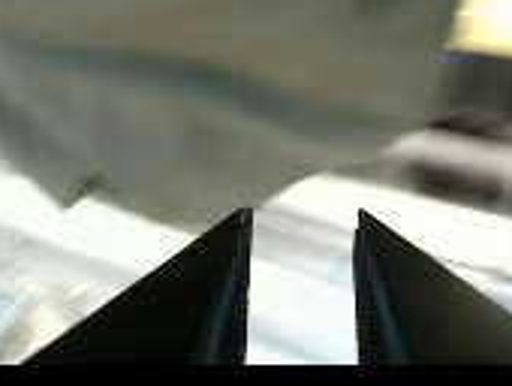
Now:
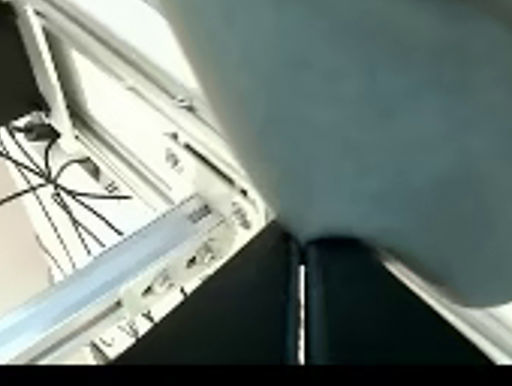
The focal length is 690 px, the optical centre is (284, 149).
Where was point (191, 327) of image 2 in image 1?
on the gripper
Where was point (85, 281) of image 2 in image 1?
out of view
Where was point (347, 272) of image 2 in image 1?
on the gripper
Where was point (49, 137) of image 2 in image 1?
out of view
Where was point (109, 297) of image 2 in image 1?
out of view
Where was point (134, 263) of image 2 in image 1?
out of view
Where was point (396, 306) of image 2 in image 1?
on the gripper
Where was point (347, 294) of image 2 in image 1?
on the gripper
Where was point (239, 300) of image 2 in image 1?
on the gripper
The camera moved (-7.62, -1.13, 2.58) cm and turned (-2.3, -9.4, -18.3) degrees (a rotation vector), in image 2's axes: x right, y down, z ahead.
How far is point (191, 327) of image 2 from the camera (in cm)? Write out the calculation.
In image 1: it moves with the camera, so can't triangulate
Estimated depth ≈ 10.5 cm
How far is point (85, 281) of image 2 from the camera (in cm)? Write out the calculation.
In image 1: out of view, so can't triangulate
Estimated depth ≈ 40.2 cm
